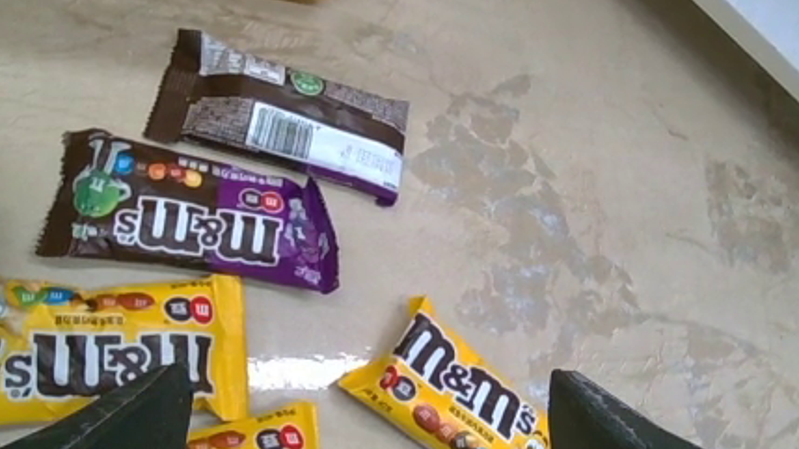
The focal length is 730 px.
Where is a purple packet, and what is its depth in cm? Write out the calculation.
Location: (192, 209)
Opposite edges: (56, 191), (332, 227)
Size in pixels = sqrt((332 - 56)^2 + (227 - 191)^2) = 278 px
Actual size: about 12.1 cm
Depth = focal length * actual size / size in pixels = 730 * 12.1 / 278 = 31.8 cm
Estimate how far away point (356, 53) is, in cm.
40.7
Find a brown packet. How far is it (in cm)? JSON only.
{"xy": [280, 114], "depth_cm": 35.3}
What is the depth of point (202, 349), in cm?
30.5
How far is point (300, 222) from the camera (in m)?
0.342
